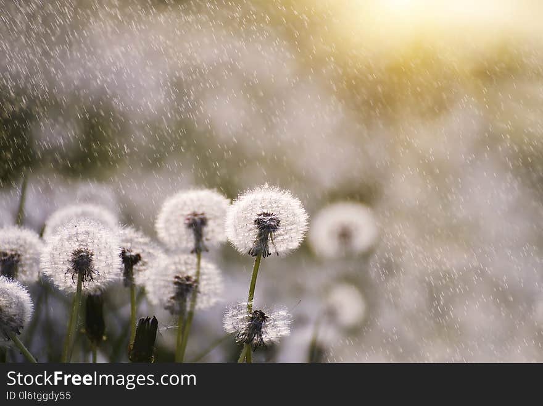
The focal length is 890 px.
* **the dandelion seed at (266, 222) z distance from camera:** 21.0 inches
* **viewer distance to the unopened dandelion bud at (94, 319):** 18.9 inches
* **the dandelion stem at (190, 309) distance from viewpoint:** 18.4 inches
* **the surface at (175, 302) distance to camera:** 18.9 inches
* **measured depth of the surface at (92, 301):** 19.3 inches
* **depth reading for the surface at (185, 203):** 21.8 inches
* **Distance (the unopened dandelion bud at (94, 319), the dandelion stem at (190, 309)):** 2.1 inches
